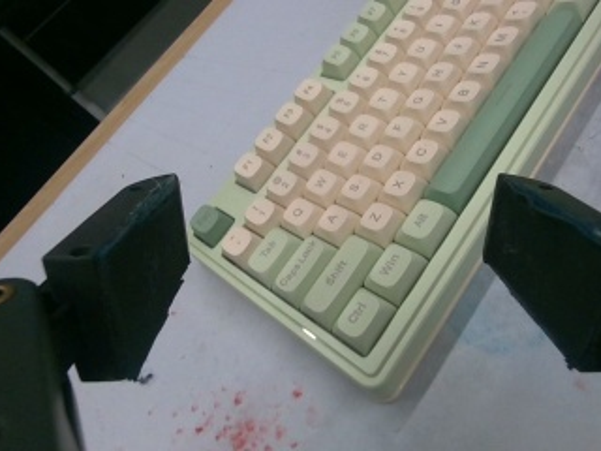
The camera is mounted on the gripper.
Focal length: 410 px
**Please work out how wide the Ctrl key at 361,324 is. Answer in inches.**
0.6 inches

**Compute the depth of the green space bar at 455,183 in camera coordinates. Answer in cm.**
17.2 centimetres

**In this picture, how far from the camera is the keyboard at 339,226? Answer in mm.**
185 millimetres

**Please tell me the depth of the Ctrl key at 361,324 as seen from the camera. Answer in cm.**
15.8 centimetres

